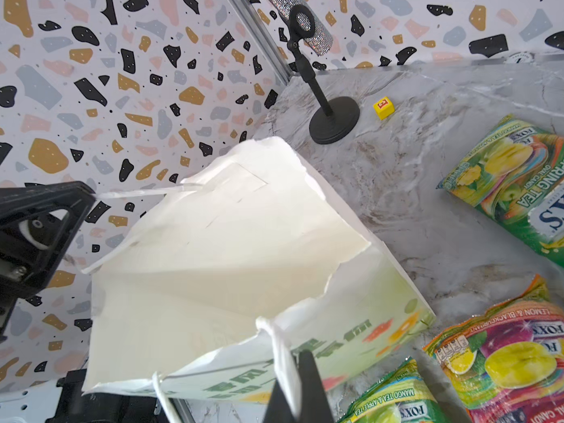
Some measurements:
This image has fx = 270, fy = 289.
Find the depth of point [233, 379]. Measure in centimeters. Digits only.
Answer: 16.0
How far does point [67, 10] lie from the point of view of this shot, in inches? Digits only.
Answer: 21.0
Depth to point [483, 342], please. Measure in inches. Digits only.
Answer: 9.8
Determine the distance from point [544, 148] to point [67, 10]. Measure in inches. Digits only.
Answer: 31.5
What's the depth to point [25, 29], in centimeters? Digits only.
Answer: 50.9
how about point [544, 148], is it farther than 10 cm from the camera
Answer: yes
